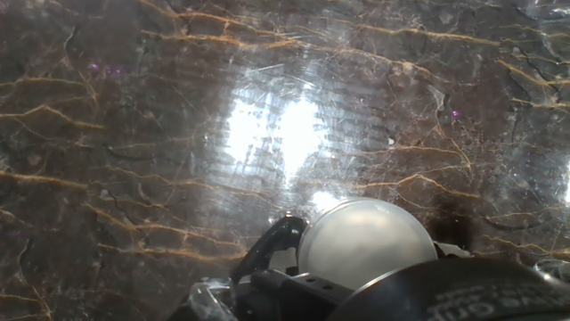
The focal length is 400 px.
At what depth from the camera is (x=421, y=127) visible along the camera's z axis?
276mm

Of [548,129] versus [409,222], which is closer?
[409,222]

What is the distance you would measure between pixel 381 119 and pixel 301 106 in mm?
56

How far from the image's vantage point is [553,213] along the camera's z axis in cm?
27.3

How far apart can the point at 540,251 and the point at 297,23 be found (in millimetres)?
225

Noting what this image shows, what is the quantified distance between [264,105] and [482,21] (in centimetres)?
16.1

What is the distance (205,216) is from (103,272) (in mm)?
76

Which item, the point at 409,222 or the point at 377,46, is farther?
the point at 377,46

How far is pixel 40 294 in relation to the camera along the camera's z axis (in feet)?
0.876

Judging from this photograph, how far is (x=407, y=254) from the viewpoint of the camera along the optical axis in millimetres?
190

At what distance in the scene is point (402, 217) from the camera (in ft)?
0.643

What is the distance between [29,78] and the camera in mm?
276

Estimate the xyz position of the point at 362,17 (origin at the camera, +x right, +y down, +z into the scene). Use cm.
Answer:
(4.9, -10.1, 28.0)

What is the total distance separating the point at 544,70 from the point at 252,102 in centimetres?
20.3

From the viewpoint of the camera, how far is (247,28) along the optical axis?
0.914 feet

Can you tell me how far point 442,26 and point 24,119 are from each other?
0.959 feet

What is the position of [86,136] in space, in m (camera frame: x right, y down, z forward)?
(-0.138, -0.018, 0.274)

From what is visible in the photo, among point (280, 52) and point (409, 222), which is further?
point (280, 52)

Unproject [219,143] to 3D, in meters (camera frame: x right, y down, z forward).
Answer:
(-0.049, -0.014, 0.274)

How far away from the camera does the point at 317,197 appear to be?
27.3 cm

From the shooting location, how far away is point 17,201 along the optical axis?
27.1 cm
